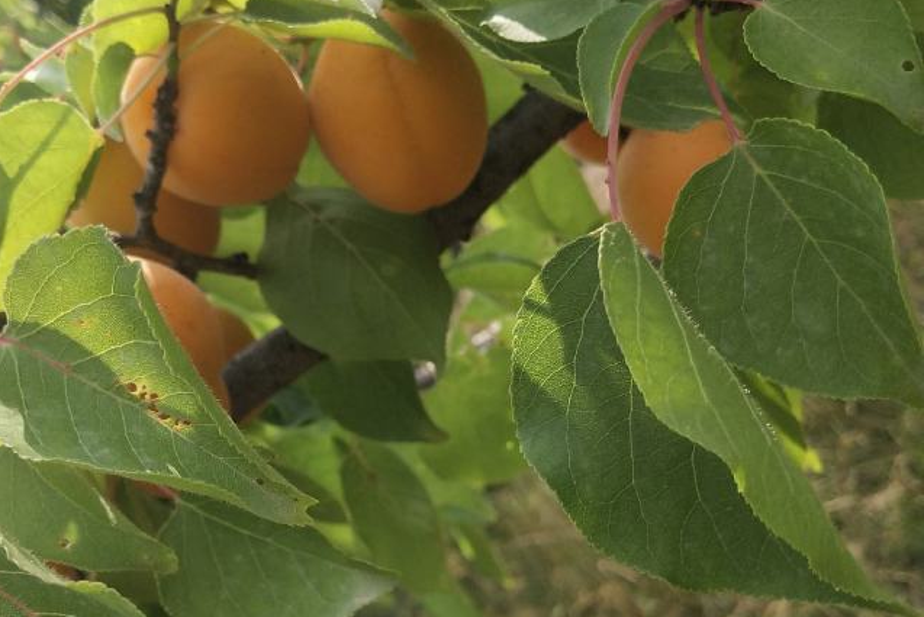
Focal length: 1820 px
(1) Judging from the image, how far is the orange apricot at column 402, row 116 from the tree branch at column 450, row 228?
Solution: approximately 0.06m
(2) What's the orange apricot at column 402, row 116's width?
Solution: approximately 0.04m
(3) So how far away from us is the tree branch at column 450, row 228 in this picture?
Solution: approximately 0.45m
